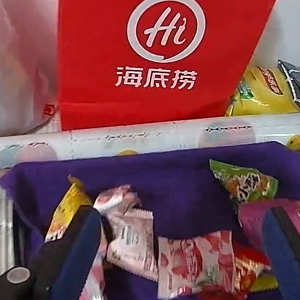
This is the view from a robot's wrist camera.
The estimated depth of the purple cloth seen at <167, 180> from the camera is 36.5 centimetres.
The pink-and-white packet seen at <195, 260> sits 27.8 centimetres from the camera.
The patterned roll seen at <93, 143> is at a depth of 34.0 centimetres.
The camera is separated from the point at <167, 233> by 32.5 centimetres.
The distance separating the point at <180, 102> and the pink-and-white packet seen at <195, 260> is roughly 19.7 centimetres.
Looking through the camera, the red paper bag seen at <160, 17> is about 30.5 centimetres away.
